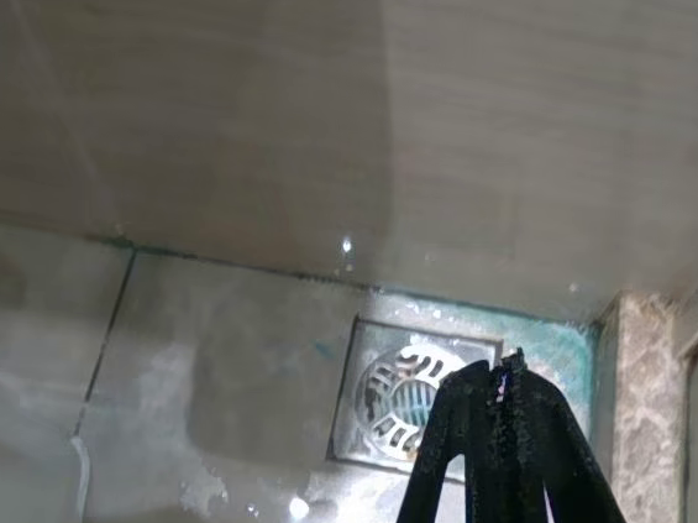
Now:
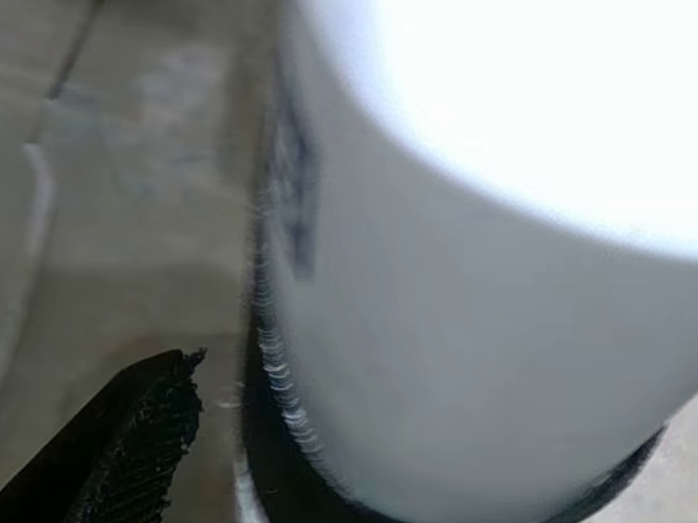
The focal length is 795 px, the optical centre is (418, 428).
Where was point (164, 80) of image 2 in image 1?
[153, 377]
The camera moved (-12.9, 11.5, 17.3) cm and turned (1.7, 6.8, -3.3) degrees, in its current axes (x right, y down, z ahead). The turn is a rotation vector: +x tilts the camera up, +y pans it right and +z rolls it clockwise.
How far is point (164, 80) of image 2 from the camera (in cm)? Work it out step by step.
Same point in image 1: (153, 377)
Lens distortion: small
Without the rotation = (153, 377) rotated by (-1.7, -6.8, 3.3) degrees = (47, 380)
Disparity in y = 380 − 80 = 300 px
Pixels from centre = 380 − 428 = -48 px
Depth = (focal length × move down − pixels from centre × move ahead) ÷ disparity = (795 × 11.5 − (-48) × 17.3) ÷ 300 = (9142.5 − (-830.4)) ÷ 300 = 9972.9 ÷ 300 = 33.2 cm
